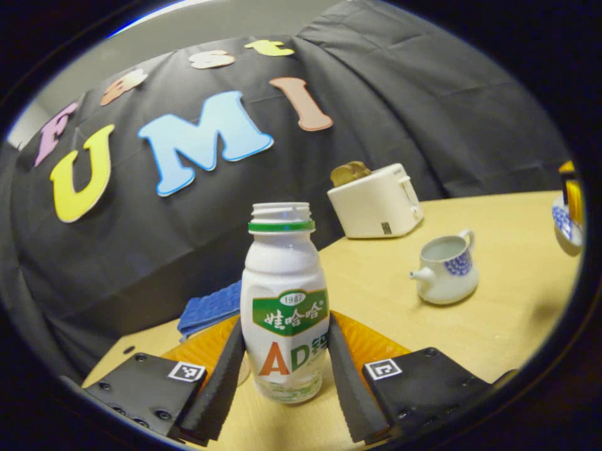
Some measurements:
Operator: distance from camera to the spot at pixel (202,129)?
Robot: ~46.4 cm
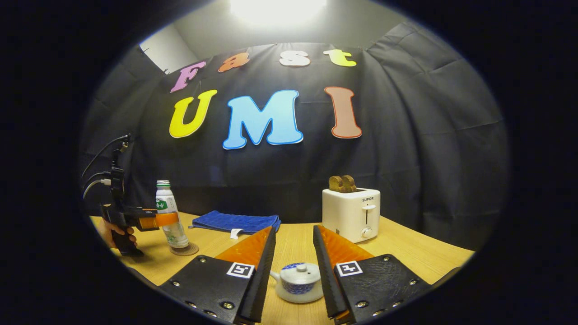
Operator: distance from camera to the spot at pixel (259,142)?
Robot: ~60.3 cm
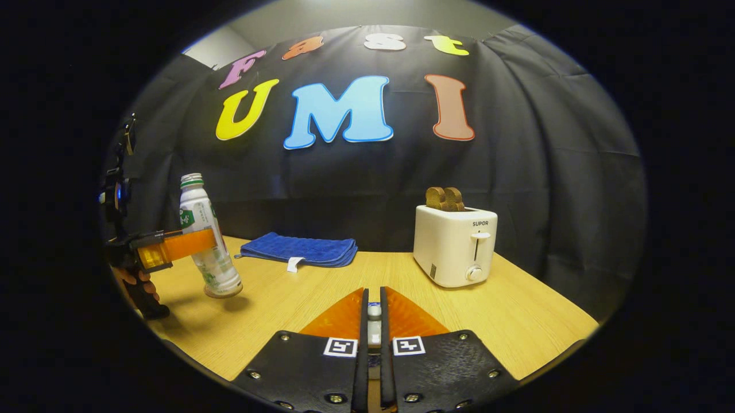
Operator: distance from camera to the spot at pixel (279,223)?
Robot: ~60.0 cm
